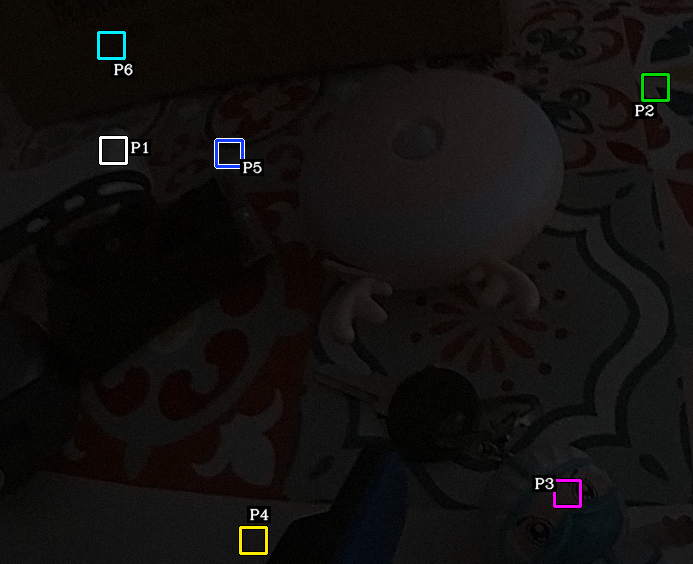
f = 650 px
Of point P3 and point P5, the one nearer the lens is point P3.
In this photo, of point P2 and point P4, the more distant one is point P2.
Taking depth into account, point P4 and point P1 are 12.9 cm apart.
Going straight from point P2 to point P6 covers 20.6 cm.
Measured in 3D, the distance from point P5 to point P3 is 17.0 cm.
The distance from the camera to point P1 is 20.3 cm.
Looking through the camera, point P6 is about 24.0 cm away.
